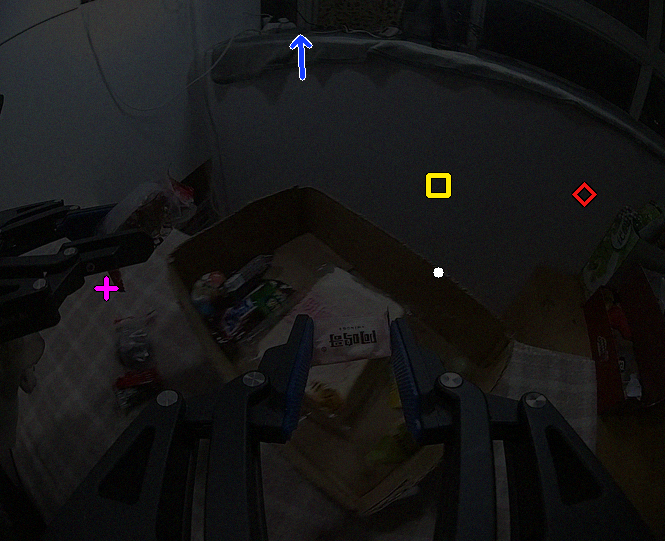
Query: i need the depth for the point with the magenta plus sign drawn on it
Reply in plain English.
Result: The camera sees the point with the magenta plus sign drawn on it at a depth of 27.9 centimeters.
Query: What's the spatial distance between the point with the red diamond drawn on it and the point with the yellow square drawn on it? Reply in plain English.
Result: The straight-line distance between the point with the red diamond drawn on it and the point with the yellow square drawn on it is 35.6 centimeters.
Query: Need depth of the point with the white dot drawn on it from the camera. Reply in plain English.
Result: The picture puts the point with the white dot drawn on it at a depth of 21.9 centimeters.
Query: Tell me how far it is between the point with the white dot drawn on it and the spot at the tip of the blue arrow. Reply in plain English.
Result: Between the point with the white dot drawn on it and the spot at the tip of the blue arrow, the distance is 56.6 centimeters.
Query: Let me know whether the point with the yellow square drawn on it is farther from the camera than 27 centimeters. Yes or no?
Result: Yes
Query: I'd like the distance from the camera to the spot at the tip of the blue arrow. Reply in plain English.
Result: From the viewpoint of this photo, the spot at the tip of the blue arrow is 46.2 centimeters away.
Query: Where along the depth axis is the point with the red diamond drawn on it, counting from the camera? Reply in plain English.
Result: The camera is separated from the point with the red diamond drawn on it by 44.4 centimeters.
